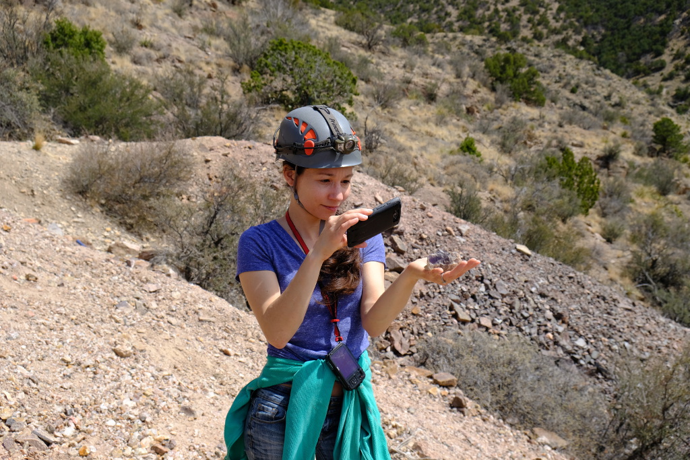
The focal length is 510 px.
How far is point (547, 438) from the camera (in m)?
4.40
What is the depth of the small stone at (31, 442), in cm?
251.2
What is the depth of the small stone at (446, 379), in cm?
480.1
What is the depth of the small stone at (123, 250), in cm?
525.8
